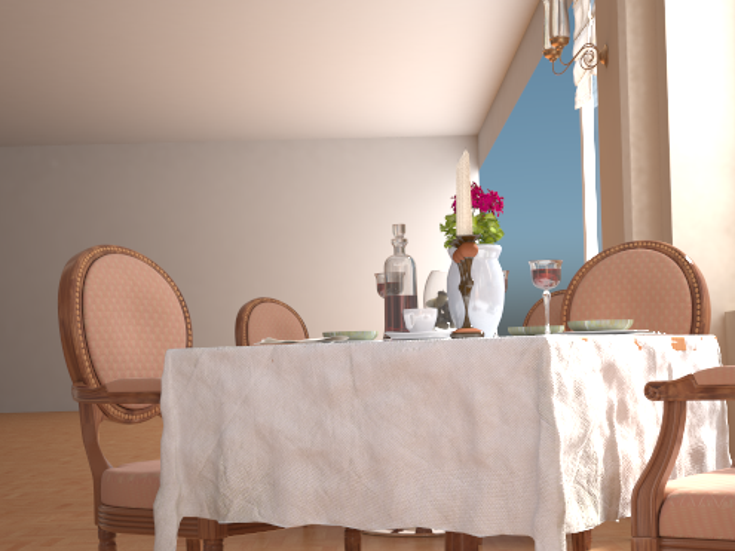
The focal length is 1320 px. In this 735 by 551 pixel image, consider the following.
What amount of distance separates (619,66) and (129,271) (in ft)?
10.1

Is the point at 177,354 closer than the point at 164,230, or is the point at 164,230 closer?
the point at 177,354

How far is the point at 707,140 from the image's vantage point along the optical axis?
5280mm

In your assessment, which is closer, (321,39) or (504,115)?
(321,39)

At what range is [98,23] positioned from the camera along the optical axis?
1301 centimetres

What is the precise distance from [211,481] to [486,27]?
11.6 m

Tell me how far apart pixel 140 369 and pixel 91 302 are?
20 centimetres

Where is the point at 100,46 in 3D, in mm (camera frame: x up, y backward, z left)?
(2390, -13961, 2797)

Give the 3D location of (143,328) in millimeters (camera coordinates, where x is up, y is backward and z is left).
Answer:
(-123, -3032, 515)

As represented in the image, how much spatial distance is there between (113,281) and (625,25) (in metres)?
3.18

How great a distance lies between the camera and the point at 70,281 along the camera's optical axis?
2899mm

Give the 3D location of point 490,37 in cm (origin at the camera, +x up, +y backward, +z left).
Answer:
(250, -1396, -130)

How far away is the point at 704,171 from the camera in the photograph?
527cm

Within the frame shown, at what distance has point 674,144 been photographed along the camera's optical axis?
17.3ft

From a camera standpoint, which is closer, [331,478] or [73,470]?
[331,478]

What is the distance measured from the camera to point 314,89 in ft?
53.8

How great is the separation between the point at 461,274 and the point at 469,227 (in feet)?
0.50

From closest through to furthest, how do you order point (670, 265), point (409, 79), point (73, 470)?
point (670, 265) < point (73, 470) < point (409, 79)

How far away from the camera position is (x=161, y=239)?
19925mm

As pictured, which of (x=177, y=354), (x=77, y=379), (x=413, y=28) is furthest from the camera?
(x=413, y=28)

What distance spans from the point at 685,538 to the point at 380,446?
0.50 metres

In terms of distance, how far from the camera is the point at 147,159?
65.6 ft

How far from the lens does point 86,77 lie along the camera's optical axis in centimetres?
1544
